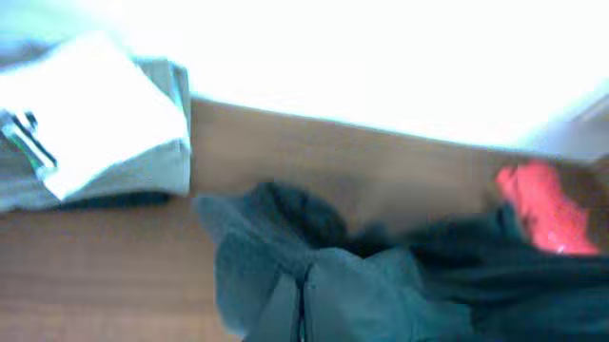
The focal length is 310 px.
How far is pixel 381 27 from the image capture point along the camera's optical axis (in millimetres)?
540

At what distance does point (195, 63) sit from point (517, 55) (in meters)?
0.62

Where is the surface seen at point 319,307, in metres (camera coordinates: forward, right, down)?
(0.067, 0.003, 0.029)

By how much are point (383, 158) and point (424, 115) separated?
0.16 metres

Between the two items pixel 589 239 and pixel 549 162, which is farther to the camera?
pixel 549 162

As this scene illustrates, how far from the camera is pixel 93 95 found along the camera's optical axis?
46.1cm

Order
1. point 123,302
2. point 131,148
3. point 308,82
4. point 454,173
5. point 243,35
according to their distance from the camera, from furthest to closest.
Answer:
1. point 454,173
2. point 308,82
3. point 243,35
4. point 131,148
5. point 123,302

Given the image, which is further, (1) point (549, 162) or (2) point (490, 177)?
(1) point (549, 162)

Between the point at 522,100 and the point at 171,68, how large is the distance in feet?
2.44

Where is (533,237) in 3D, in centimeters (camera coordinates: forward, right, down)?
(66.7, 49.7, 14.5)

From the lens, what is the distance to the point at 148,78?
52.4 cm

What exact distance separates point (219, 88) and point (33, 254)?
410 millimetres

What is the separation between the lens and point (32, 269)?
394mm

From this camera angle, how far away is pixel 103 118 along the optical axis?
45.7cm

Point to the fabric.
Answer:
(332,284)

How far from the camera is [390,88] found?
0.66 m

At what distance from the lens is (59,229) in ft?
1.40

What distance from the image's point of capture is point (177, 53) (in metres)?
0.57
